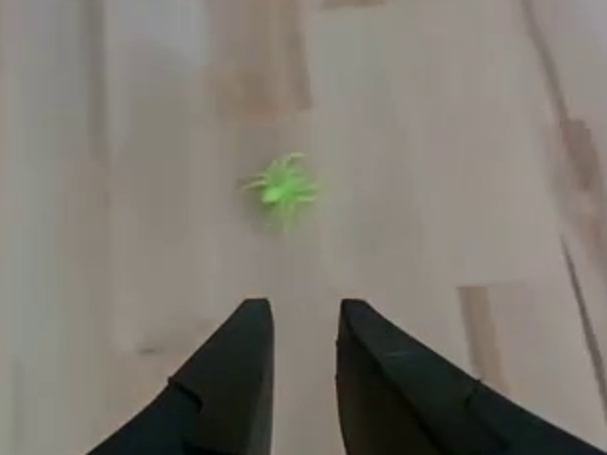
**Estimate the camera's range to the surface at <370, 147>. I need it in cm. Answer in a sentence.**
Looking through the camera, the surface at <370, 147> is about 26.3 cm away.

**between the surface at <289, 246> and the surface at <430, 448> which is further from camera
Answer in a sentence.**
Of the surface at <289, 246> and the surface at <430, 448>, the one farther from the camera is the surface at <289, 246>.

**what's the real distance the surface at <289, 246> to the surface at <204, 58>
I need it in cm. Answer in a sentence.**
The surface at <289, 246> and the surface at <204, 58> sit about 9.1 cm from each other.

**Is the surface at <234, 398> more remote from the camera than the surface at <204, 58>? Yes or no?**
no

**how far away is the surface at <600, 127> from the surface at <370, 147>
I need it in cm. Answer in a sentence.**
The direct distance between the surface at <370, 147> and the surface at <600, 127> works out to 9.5 cm.

